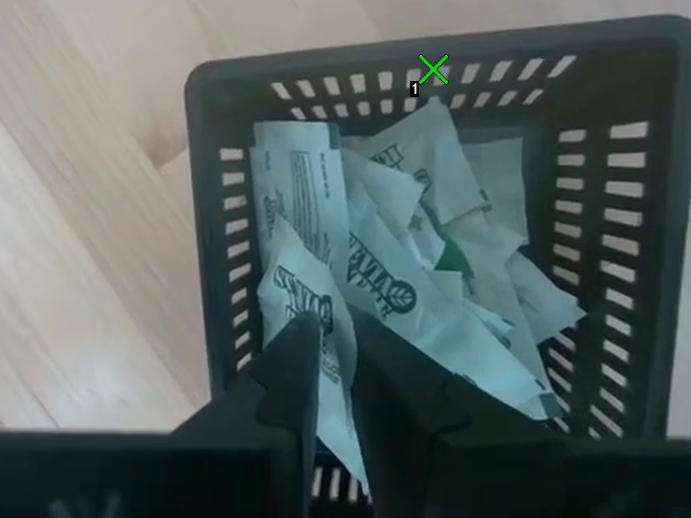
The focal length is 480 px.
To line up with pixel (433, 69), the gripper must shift right.
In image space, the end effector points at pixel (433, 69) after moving up.
